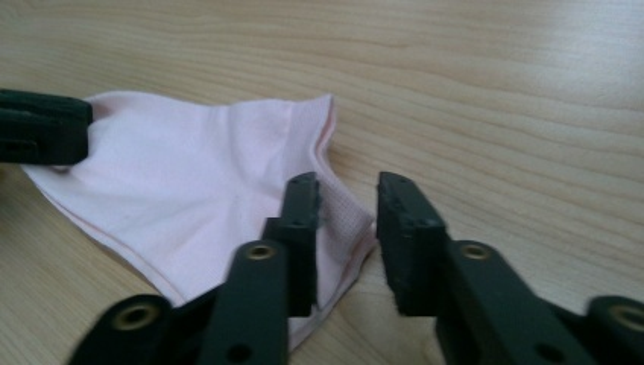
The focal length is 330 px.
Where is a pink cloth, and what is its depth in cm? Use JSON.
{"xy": [173, 192], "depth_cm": 15.2}
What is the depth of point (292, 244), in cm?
7.2
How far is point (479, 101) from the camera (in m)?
0.145
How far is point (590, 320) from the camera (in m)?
0.055
